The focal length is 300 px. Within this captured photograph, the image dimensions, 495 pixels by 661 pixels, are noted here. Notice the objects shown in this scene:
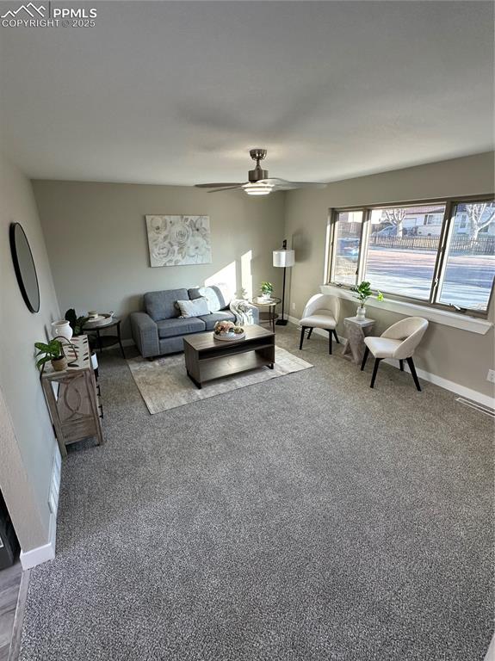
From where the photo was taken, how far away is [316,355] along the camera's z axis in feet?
14.3

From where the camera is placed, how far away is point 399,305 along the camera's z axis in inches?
150

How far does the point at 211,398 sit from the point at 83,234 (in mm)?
2929

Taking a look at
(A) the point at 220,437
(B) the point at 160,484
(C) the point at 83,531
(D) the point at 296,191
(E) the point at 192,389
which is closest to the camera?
(C) the point at 83,531

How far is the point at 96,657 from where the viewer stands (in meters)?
1.31

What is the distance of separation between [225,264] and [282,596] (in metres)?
4.58

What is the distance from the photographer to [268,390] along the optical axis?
3443 millimetres

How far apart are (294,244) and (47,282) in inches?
154

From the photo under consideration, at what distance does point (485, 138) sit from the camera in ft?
7.52

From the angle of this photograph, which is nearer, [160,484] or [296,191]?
[160,484]

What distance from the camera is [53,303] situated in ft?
12.8

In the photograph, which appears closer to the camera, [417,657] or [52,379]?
[417,657]

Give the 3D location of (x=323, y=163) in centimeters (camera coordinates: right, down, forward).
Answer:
(79, -173, 313)

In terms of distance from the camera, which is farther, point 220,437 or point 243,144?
point 220,437

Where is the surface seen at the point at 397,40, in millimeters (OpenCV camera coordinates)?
(517, -999, 1043)

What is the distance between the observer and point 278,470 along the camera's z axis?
2.32 m

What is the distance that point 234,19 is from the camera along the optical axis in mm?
908

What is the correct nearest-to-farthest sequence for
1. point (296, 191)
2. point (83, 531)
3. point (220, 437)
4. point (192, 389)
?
point (83, 531)
point (220, 437)
point (192, 389)
point (296, 191)

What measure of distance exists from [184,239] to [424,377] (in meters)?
3.91

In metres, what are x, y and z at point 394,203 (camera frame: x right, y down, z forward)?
(1.83, -1.58, 3.76)

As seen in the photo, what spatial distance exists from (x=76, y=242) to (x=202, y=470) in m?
3.56

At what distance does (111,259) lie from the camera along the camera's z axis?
4.43 meters

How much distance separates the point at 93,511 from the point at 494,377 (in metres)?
3.65
